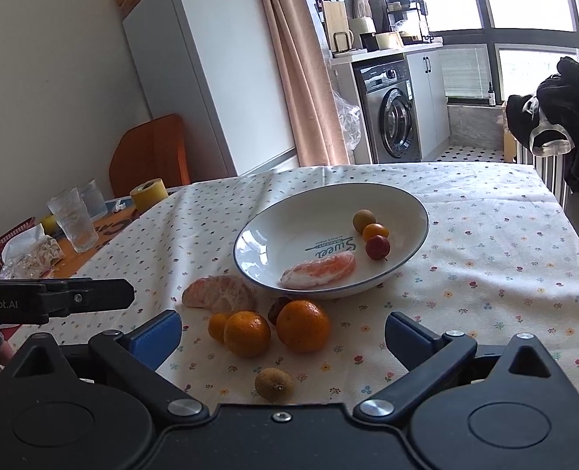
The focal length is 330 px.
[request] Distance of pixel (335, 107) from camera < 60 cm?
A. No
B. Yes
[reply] A. No
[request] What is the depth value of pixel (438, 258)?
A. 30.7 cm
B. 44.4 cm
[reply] A. 30.7 cm
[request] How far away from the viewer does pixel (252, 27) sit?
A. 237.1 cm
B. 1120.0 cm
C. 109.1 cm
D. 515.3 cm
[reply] C. 109.1 cm
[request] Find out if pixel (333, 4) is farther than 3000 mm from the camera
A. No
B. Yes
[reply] A. No
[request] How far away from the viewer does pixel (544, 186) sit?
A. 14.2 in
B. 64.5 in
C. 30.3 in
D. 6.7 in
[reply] A. 14.2 in
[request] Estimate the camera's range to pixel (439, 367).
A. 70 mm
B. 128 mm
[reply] A. 70 mm
